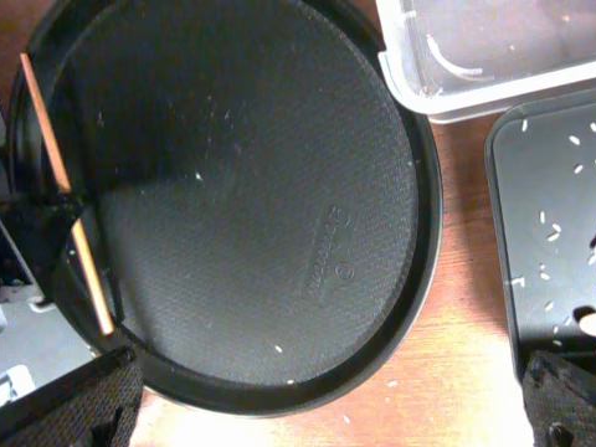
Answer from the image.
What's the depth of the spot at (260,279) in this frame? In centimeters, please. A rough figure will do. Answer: 33 centimeters
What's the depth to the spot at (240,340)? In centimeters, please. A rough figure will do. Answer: 35 centimeters
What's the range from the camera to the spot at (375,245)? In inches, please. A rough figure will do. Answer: 11 inches
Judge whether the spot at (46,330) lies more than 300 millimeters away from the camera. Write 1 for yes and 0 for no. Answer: 1
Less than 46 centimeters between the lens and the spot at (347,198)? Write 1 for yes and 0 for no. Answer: 1
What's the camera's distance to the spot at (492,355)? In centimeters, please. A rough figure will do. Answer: 28 centimeters
